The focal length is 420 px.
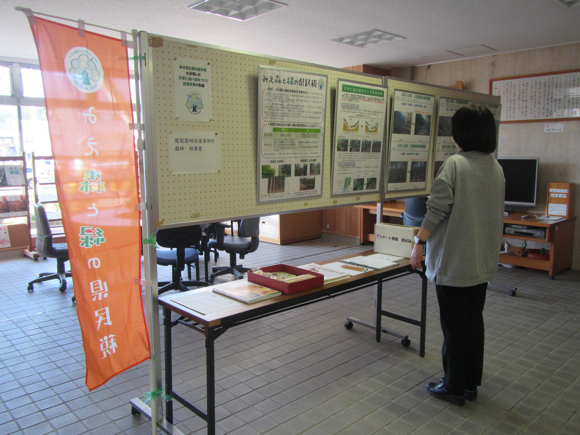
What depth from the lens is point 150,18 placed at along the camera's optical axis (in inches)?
161

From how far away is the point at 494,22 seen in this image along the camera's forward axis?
4.16m

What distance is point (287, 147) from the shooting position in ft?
7.55

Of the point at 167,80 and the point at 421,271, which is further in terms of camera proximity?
the point at 421,271

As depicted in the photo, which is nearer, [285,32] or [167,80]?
[167,80]

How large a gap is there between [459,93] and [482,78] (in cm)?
275

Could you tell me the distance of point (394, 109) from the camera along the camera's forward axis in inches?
114

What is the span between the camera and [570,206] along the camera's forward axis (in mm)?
4977

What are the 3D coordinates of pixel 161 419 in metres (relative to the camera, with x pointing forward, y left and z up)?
(2.05, 0.63, -1.00)

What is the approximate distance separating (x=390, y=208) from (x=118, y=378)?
4155mm

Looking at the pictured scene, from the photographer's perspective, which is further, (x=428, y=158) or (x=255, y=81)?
(x=428, y=158)

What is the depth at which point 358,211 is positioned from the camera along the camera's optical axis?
6414 mm

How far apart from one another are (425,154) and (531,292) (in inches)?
85.3

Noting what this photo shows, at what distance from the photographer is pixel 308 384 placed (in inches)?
99.4

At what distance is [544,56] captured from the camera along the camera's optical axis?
5148 mm

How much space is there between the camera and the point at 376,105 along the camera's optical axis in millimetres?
2764

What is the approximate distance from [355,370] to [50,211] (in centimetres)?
540

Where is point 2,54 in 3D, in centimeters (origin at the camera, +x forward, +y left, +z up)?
(542, 376, 213)

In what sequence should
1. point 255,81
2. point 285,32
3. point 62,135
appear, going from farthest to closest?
point 285,32 → point 255,81 → point 62,135

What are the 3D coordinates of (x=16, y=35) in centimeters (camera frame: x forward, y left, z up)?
(452, 298, 198)

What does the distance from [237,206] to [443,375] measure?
5.58 feet

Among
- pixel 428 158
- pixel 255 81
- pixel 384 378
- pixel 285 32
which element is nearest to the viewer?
pixel 255 81

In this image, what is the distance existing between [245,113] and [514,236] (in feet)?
13.1
